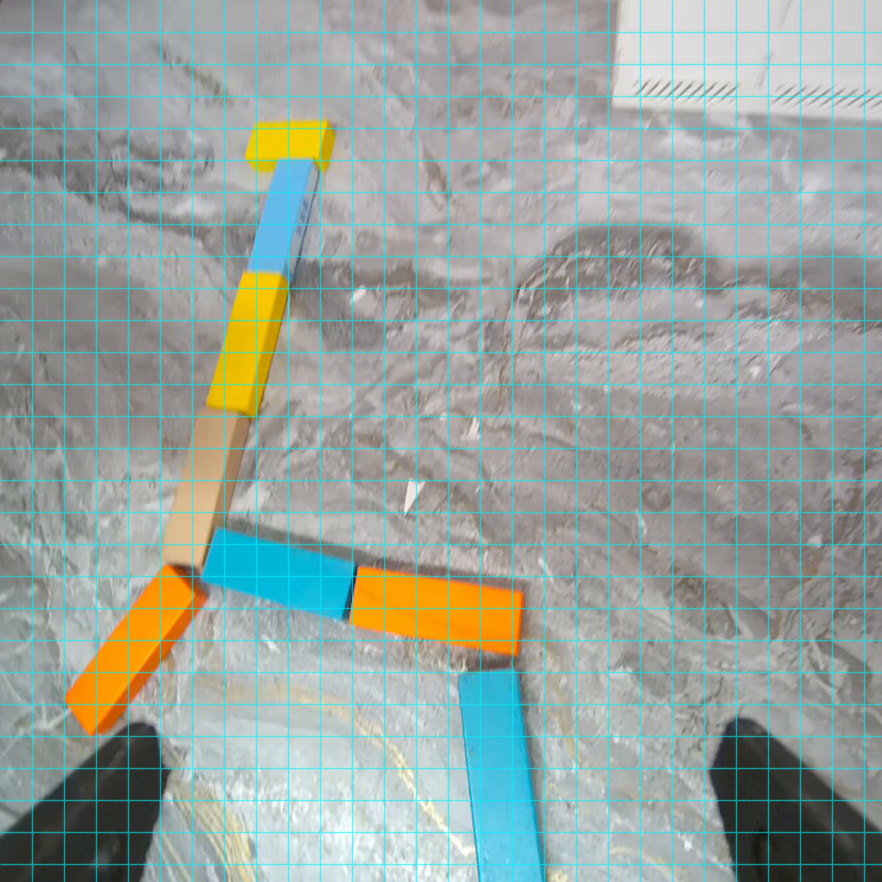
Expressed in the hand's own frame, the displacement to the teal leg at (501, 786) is 2.6 cm to the right, 17.4 cm down and 11.0 cm forward.
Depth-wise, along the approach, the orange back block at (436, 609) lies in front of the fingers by 16.9 cm.
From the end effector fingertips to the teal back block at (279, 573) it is 25.2 cm.
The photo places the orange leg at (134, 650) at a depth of 33.3 cm.
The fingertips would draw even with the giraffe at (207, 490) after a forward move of 23.5 cm.
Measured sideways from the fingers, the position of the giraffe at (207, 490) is 14.5 cm to the left.
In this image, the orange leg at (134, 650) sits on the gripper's left.
